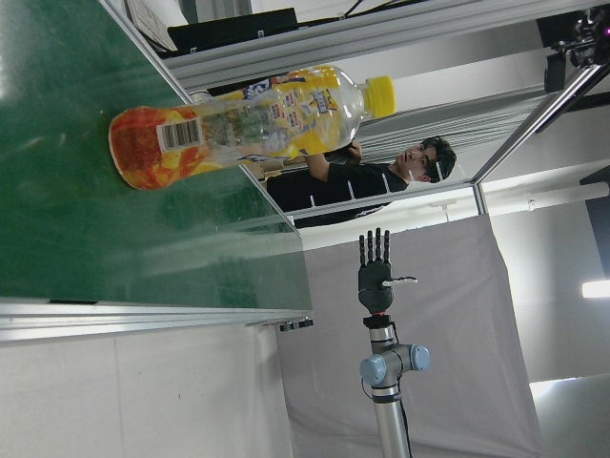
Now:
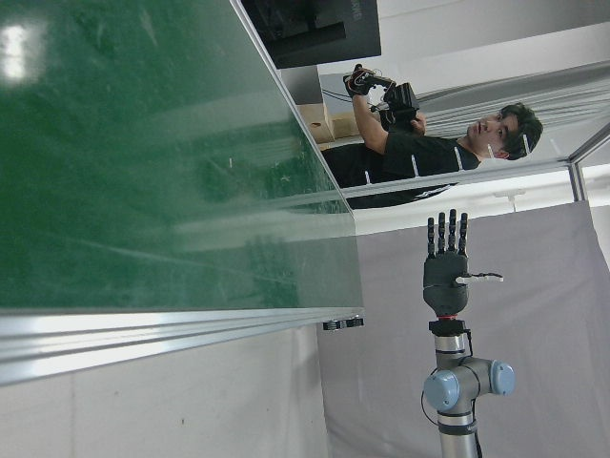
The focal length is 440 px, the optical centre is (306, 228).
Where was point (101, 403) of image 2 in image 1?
[131, 377]
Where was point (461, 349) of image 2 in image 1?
[390, 338]
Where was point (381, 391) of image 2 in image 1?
[333, 381]
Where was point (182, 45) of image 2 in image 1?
hidden
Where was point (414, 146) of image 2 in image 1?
[350, 174]
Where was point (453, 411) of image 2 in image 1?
[382, 385]
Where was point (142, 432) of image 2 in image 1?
[155, 400]
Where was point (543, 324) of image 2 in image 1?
[459, 315]
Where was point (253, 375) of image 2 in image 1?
[225, 367]
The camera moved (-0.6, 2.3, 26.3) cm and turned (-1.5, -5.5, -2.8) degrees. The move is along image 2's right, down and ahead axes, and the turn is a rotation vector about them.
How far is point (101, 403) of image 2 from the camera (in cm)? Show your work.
Match in image 1: (131, 377)
Lens distortion: small
With the camera's turn undone = (131, 377) rotated by (1.5, 5.5, 2.8) degrees = (173, 352)
Shift in x = 173 - 101 = 72 px
Pixels from centre = 173 - 306 = -133 px
Depth = (focal length * move right - pixels from centre * move ahead) / shift = (440 * (-0.6) - (-133) * 26.3) / 72 = (-264 - (-3497.9)) / 72 = 3233.9 / 72 = 44.9 cm
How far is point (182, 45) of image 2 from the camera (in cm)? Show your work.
Match in image 1: hidden, so can't triangulate
Estimated depth ~ 25.0 cm
